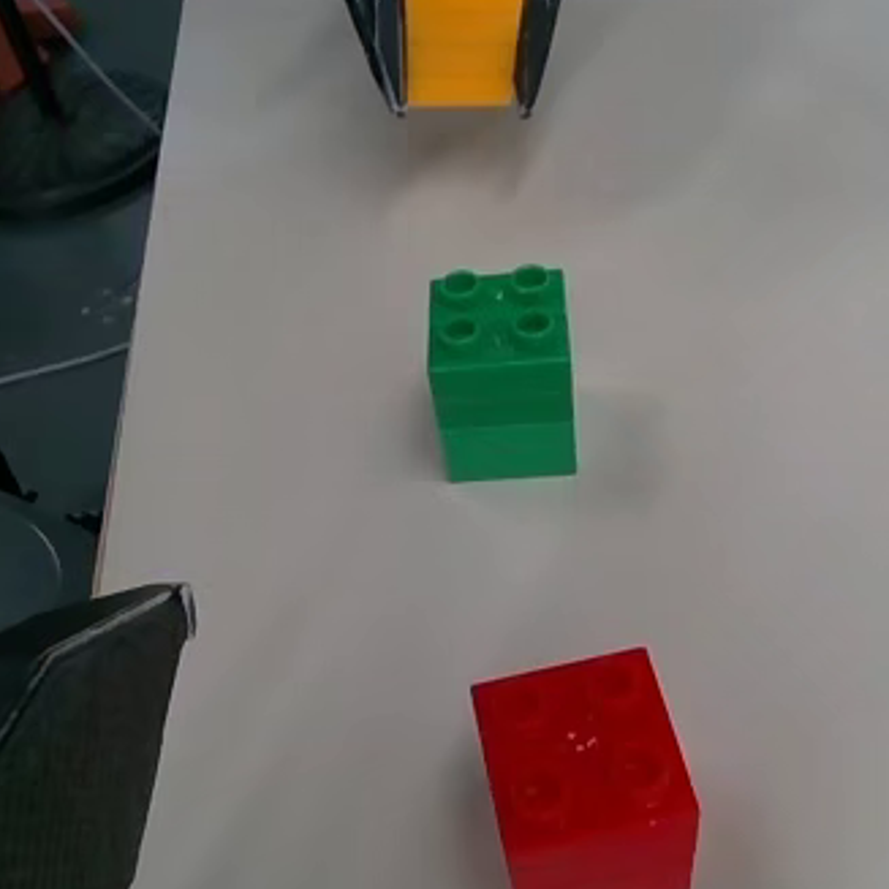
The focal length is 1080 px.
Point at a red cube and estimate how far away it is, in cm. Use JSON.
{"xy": [585, 784], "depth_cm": 15.4}
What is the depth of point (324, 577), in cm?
23.5
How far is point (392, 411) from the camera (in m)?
0.264
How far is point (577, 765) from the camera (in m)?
0.156
